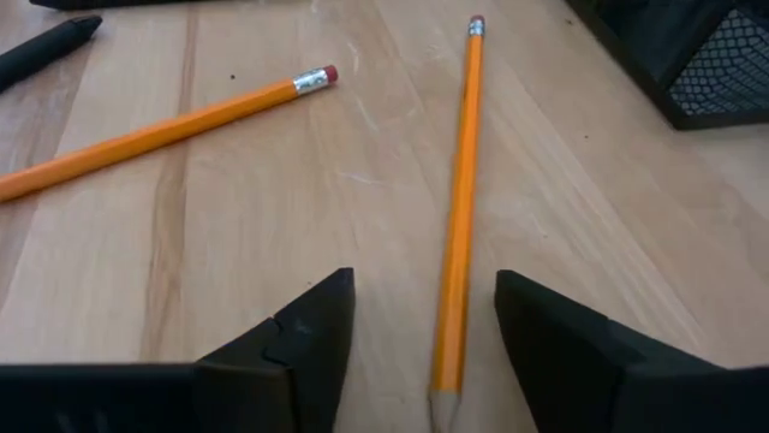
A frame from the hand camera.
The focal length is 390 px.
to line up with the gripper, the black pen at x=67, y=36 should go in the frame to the right.
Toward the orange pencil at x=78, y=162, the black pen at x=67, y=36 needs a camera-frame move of 4 centimeters to the right, 6 centimeters down and 4 centimeters back.
